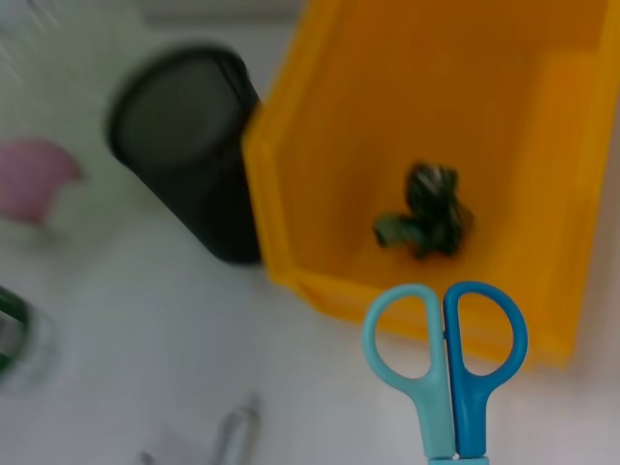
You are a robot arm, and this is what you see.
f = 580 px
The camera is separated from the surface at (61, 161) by 43.0 cm.
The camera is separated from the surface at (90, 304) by 39.5 cm.
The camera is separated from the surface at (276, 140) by 25.5 cm.
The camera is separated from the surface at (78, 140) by 47.9 cm.
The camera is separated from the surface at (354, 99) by 31.1 cm.
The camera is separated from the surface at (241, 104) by 30.8 cm.
